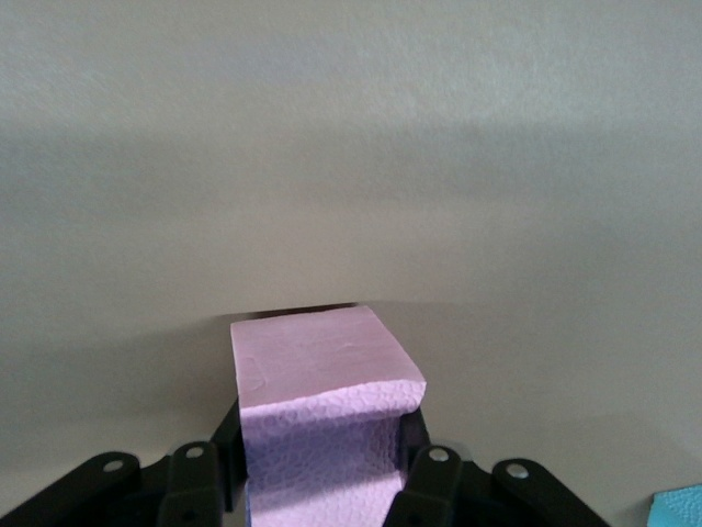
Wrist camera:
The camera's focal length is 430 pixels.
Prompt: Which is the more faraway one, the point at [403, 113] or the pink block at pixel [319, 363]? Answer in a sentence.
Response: Looking at the point at [403, 113] and the pink block at pixel [319, 363], the one further back is the point at [403, 113].

